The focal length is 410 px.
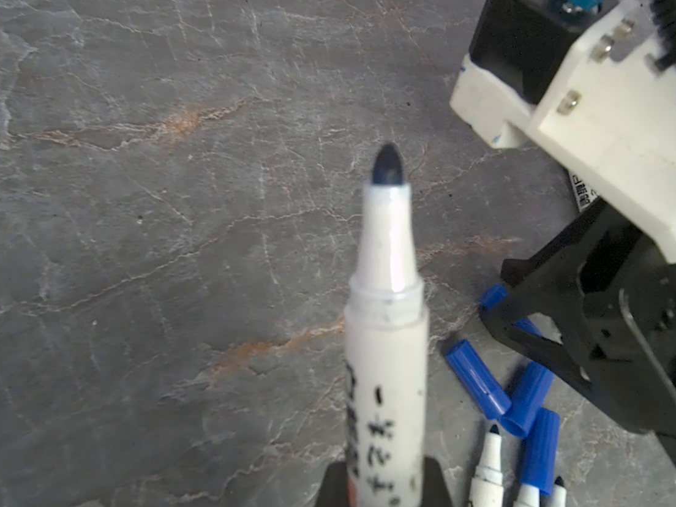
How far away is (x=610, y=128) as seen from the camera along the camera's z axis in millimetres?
112

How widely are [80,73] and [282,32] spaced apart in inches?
3.77

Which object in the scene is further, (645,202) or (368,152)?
(368,152)

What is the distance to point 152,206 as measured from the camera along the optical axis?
0.580 ft

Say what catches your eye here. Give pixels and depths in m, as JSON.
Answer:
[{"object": "white pen", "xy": [388, 335], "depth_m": 0.060}]

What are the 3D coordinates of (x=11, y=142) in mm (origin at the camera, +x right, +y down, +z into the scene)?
(-123, -39, 169)

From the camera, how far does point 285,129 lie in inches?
8.10

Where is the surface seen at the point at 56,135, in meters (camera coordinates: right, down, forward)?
(-0.110, -0.044, 0.174)

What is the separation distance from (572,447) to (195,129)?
23.4cm

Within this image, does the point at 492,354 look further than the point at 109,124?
Yes

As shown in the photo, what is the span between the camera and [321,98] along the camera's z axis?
21.8 cm

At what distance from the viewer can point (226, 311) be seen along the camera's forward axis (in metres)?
0.173

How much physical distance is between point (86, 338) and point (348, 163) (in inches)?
5.17

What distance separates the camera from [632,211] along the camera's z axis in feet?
0.367

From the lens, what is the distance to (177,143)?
0.188 m

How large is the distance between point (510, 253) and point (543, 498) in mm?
114

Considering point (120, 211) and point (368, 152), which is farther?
point (368, 152)

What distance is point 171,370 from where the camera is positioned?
0.161m
